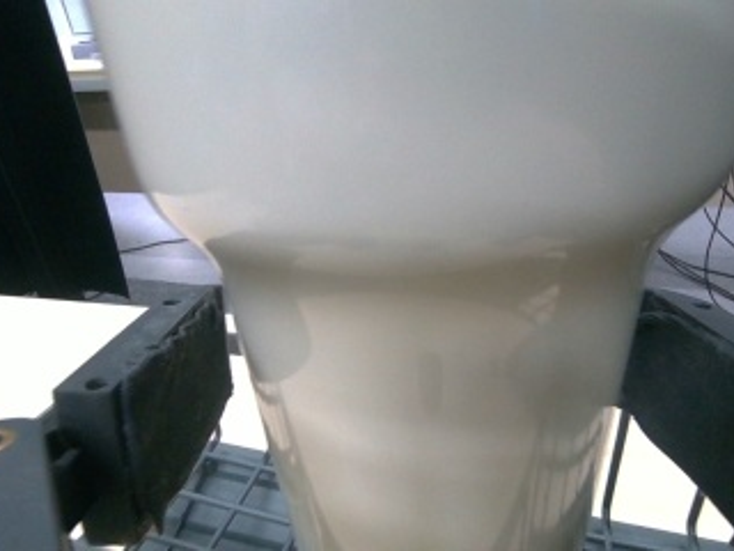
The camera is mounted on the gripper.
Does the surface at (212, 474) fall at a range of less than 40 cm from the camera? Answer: yes
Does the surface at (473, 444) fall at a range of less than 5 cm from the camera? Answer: no
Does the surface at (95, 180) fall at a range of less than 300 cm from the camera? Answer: yes
